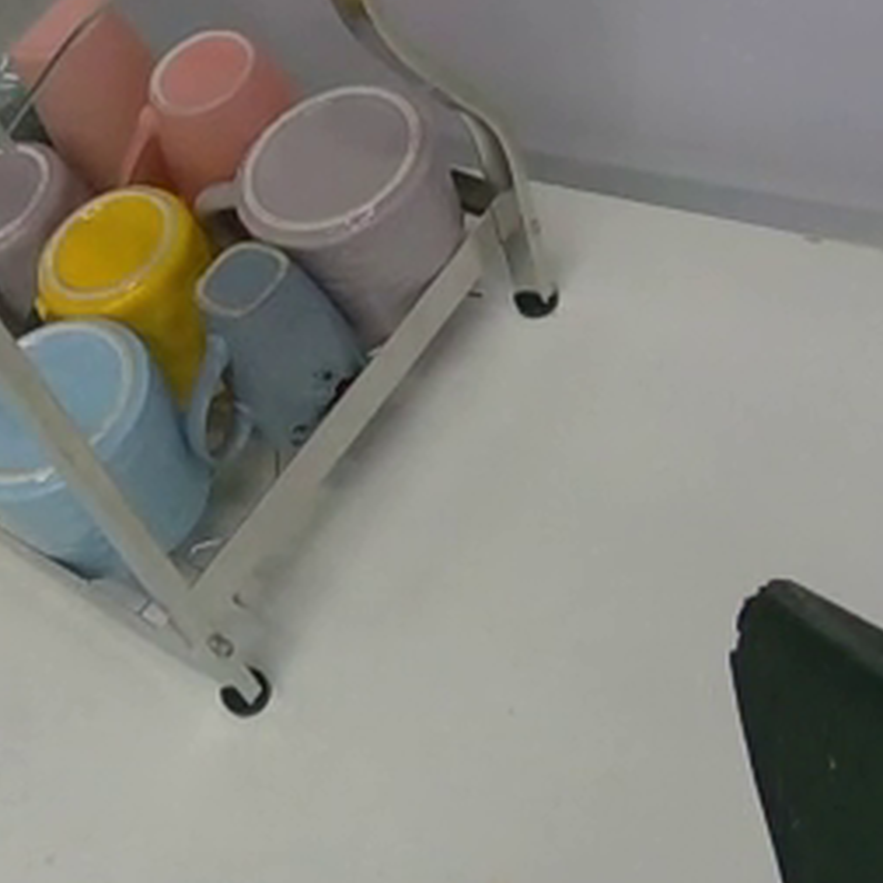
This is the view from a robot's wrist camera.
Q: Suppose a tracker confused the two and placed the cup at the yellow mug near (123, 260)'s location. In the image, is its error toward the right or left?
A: Left
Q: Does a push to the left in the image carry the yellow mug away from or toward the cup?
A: Away from
